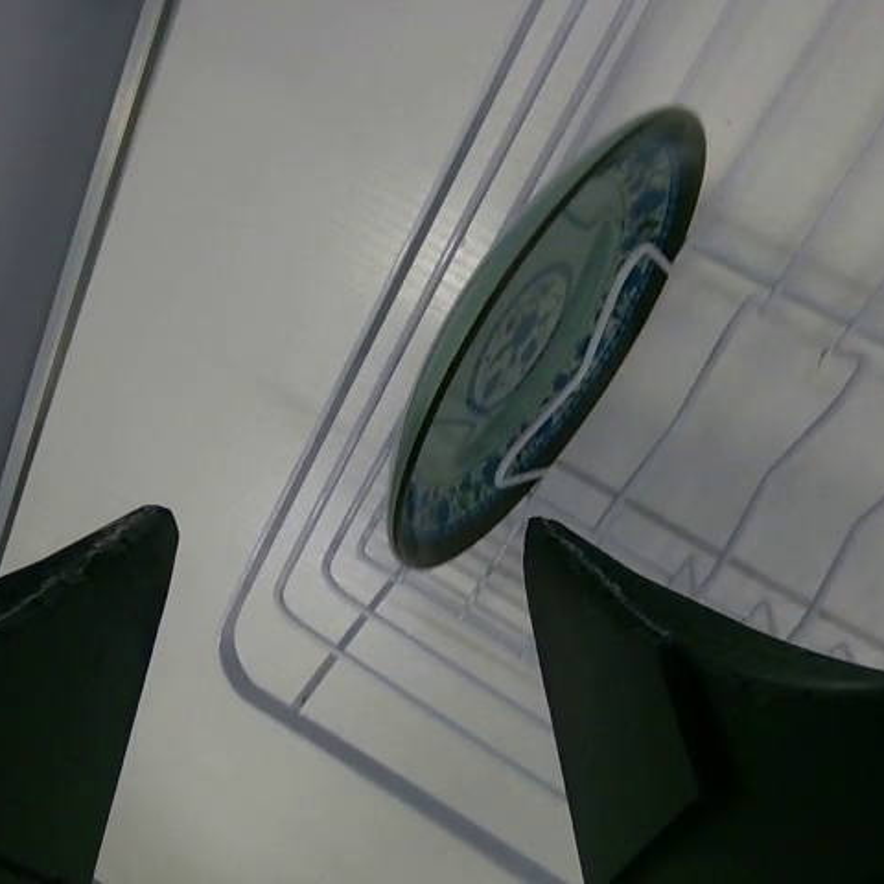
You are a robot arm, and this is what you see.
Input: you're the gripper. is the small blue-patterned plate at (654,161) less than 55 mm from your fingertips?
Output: No.
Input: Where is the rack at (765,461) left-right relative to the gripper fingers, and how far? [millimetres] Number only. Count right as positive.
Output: 155
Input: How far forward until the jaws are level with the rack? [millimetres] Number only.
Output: 90
